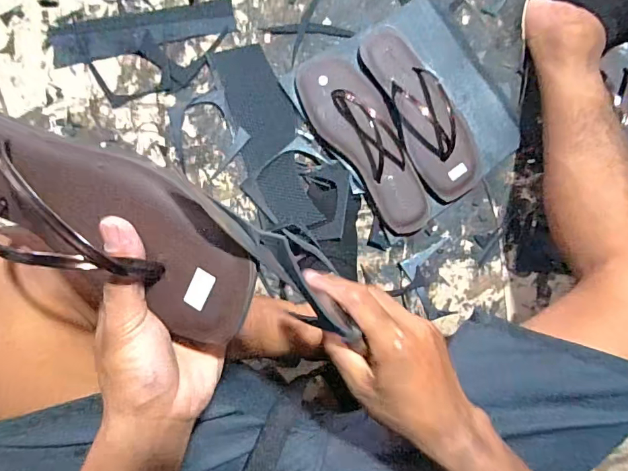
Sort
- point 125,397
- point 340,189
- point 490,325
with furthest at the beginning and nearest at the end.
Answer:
point 340,189
point 490,325
point 125,397

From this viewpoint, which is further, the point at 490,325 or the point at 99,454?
the point at 490,325

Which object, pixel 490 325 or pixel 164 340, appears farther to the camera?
pixel 490 325

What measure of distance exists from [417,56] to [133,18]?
1.321 feet

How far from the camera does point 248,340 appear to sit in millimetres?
432

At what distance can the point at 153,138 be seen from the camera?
60.4 cm

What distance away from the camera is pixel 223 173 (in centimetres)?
59.9

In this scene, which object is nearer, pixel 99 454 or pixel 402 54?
pixel 99 454

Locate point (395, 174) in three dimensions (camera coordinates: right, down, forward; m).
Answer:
(0.107, -0.081, 0.571)

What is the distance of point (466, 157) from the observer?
1.886ft

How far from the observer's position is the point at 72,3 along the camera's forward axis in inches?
24.18

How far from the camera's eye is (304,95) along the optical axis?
57.5 cm

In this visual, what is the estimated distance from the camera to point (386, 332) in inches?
11.87

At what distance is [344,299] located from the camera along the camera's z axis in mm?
314

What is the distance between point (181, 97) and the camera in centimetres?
60.7

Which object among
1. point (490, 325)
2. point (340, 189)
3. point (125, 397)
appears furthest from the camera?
point (340, 189)

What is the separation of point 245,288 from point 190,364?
0.236ft

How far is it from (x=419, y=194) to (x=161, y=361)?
0.417 m

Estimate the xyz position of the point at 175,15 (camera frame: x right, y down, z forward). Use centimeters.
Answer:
(-19.5, -31.2, 61.1)

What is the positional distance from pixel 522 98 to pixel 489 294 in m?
0.273

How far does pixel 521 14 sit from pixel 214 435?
2.085 ft

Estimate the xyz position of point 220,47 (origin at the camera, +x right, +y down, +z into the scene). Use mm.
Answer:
(-131, -264, 607)

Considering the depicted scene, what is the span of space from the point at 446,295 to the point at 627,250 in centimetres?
22.2
